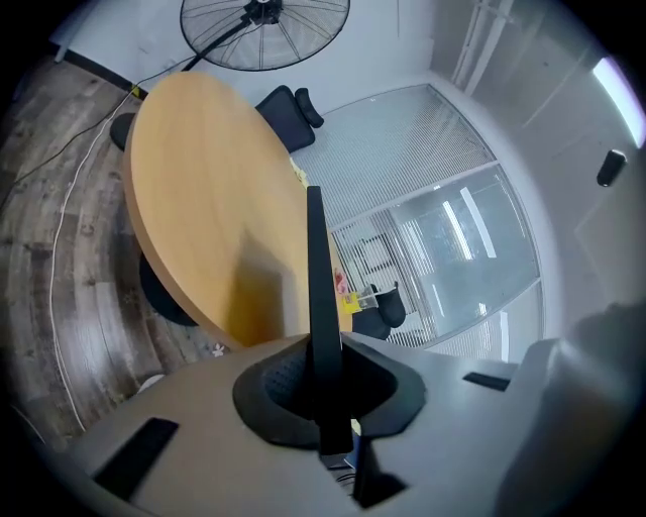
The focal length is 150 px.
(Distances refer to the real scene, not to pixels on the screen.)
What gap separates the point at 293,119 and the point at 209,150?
118.9 centimetres

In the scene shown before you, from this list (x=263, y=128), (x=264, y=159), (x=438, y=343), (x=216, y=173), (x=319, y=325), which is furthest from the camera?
(x=438, y=343)

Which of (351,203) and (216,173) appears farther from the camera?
(351,203)

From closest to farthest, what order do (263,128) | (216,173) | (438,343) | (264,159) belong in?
(216,173) → (264,159) → (263,128) → (438,343)

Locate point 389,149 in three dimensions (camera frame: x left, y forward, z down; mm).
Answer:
(-516, 1004, -857)

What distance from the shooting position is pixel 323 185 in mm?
1122

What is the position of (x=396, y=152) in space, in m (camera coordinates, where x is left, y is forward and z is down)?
(-0.567, 0.991, -0.826)

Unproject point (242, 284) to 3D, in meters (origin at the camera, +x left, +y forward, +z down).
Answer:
(0.090, 0.156, 0.029)

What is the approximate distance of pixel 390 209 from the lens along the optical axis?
102.9 centimetres

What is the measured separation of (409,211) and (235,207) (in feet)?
3.70

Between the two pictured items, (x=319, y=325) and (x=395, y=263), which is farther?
(x=395, y=263)

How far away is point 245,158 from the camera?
26.4cm

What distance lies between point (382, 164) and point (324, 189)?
490 millimetres

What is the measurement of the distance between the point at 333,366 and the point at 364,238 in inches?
41.81

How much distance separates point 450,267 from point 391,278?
46.0 centimetres

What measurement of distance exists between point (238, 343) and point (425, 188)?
130.3 cm

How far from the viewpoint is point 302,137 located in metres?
1.04

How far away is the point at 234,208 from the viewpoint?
0.19m

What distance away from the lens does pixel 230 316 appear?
12.5 cm

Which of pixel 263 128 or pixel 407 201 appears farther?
pixel 407 201

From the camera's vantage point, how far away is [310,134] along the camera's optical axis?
1.05 m

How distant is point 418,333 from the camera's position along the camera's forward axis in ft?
3.14

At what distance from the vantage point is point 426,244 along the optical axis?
967 millimetres
